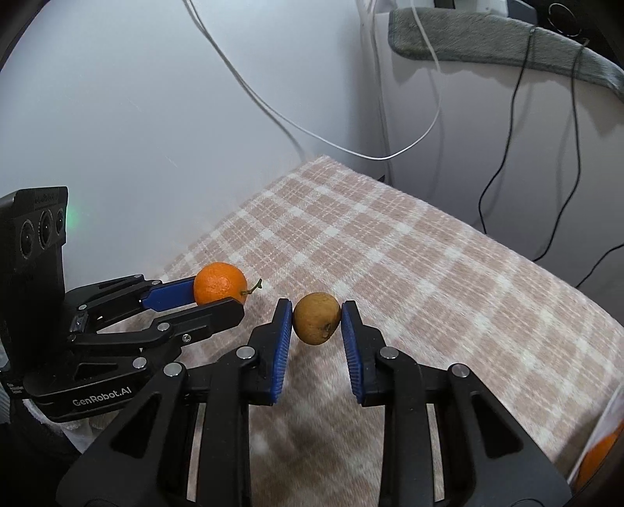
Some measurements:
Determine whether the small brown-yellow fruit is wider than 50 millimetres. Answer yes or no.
No
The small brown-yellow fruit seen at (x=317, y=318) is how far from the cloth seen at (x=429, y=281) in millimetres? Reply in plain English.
approx 91 millimetres
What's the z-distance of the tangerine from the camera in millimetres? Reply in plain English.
It's 136 millimetres away.
